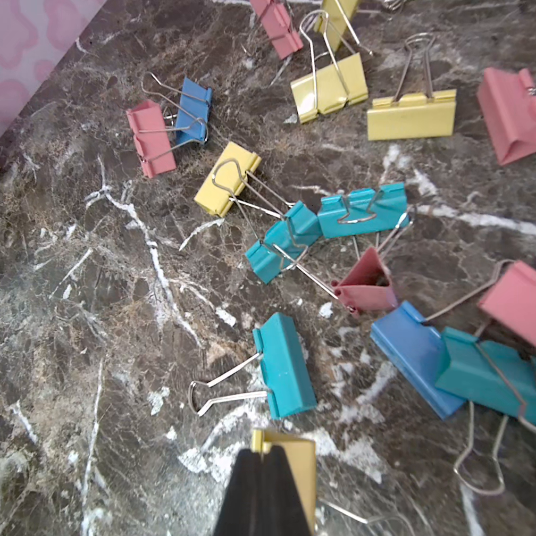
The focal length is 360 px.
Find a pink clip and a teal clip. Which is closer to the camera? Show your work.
Pink clip: pixel (533, 306), depth ~ 15.7 cm
Teal clip: pixel (366, 210), depth ~ 21.3 cm
Depths: 15.7 < 21.3
Answer: pink clip
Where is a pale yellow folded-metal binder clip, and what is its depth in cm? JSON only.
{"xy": [416, 115], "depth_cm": 22.2}
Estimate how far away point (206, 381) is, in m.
0.23
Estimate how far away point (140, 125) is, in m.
0.28
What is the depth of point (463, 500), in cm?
16.2
